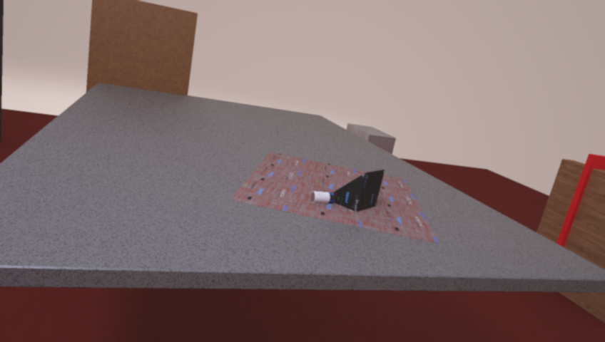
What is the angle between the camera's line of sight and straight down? 76°
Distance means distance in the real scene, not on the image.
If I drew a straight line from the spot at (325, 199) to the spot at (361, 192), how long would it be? 3.2 inches
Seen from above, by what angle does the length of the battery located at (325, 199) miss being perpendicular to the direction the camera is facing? 22°
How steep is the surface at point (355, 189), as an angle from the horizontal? 90°
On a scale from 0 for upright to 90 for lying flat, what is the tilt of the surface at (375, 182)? 0°
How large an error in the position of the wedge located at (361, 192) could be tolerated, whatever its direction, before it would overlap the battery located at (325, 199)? 0.2 inches
